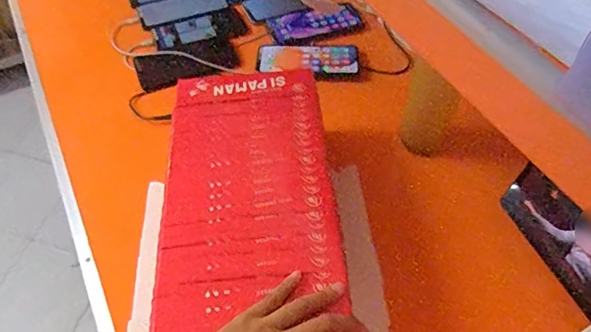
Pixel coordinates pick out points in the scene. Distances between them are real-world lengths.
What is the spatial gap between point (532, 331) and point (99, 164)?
1.455m

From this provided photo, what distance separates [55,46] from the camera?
1.352 m

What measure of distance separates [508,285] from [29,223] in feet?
5.342

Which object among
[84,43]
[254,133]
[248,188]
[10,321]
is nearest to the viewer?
[248,188]

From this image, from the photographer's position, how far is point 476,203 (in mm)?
620

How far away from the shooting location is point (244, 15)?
899mm

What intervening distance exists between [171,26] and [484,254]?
2.061 feet

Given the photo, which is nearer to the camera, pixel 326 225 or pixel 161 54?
pixel 326 225

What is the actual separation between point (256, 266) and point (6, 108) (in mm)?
1819

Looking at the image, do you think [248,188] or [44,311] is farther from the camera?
[44,311]

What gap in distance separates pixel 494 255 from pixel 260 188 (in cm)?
30.2

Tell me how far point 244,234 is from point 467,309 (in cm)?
29.1

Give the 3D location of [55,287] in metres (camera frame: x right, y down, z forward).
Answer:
(-0.827, 0.419, 1.664)

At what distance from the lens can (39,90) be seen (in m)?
0.750

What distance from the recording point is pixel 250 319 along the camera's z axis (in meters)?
0.405

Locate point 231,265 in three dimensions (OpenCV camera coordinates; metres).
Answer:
(-0.061, 0.095, 0.459)

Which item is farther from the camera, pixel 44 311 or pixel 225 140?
pixel 44 311

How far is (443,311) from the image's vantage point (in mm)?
583

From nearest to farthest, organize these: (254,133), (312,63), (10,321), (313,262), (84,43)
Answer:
1. (313,262)
2. (254,133)
3. (312,63)
4. (84,43)
5. (10,321)

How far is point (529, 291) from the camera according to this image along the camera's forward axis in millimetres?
554

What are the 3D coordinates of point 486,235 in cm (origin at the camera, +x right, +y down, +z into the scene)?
(23.8, 8.6, 59.9)

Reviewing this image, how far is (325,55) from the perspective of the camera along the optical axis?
0.813 m

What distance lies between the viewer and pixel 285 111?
0.584 metres
